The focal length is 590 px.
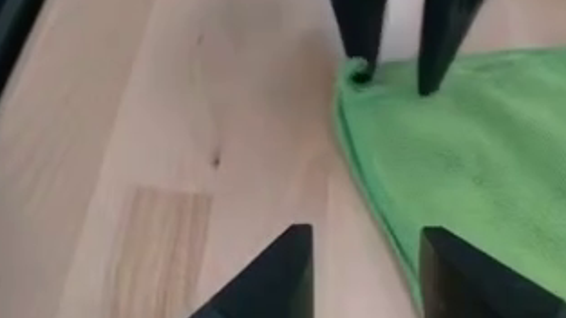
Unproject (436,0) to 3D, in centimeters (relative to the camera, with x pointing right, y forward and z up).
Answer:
(6.0, 22.2, 6.1)

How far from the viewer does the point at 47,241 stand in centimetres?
22.6

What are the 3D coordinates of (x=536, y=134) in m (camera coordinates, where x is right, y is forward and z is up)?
(0.121, 0.270, 0.012)

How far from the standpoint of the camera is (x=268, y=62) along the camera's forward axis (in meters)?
0.282

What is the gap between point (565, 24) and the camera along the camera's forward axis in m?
0.319

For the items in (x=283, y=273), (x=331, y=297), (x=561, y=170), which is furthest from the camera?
(x=561, y=170)

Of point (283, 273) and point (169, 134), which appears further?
point (169, 134)

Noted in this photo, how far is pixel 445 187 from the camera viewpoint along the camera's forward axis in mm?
250

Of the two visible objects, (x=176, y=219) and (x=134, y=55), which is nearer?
(x=176, y=219)

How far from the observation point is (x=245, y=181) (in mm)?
246

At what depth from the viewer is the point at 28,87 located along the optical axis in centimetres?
26.2

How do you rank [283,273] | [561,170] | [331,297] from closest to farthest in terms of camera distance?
[283,273]
[331,297]
[561,170]

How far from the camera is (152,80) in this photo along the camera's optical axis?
0.884 ft

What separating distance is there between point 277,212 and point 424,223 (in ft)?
0.200

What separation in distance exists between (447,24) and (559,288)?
11.6cm

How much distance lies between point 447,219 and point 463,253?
0.529 ft

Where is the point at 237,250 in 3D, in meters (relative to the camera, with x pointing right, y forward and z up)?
(-0.017, 0.230, -0.035)

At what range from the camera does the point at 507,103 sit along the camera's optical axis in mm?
278

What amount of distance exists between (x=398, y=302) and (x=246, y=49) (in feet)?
0.454

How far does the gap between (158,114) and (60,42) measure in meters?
0.061

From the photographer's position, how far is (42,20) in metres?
0.282

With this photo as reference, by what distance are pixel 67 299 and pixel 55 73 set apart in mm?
105

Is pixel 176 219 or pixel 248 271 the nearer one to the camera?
pixel 248 271
